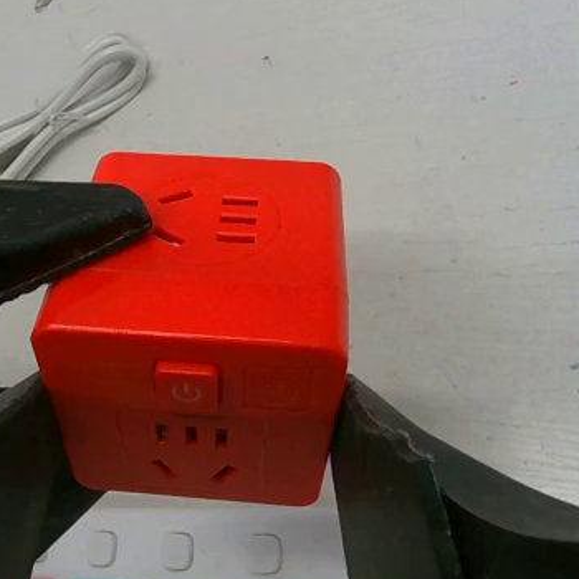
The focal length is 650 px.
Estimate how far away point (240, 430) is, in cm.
13.2
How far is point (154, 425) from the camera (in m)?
0.13
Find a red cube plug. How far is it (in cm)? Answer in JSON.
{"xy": [191, 349], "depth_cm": 11.8}
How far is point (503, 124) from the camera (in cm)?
31.3
